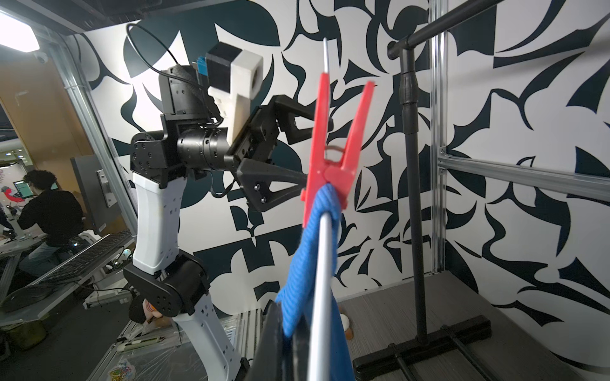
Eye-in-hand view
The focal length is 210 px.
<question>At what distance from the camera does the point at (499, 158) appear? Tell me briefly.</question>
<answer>Measured from the camera, the point at (499, 158) is 21.5 in away.</answer>
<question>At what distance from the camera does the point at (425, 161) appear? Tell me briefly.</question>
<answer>Measured from the camera, the point at (425, 161) is 29.2 in away.</answer>
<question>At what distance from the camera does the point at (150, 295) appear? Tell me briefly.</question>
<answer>Measured from the camera, the point at (150, 295) is 15.7 in away.</answer>
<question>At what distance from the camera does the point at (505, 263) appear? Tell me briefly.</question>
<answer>Measured from the camera, the point at (505, 263) is 23.2 in away.</answer>
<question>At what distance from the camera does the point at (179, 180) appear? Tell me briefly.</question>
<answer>Measured from the camera, the point at (179, 180) is 14.0 in away.</answer>
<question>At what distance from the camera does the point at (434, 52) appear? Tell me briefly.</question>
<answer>Measured from the camera, the point at (434, 52) is 25.2 in away.</answer>
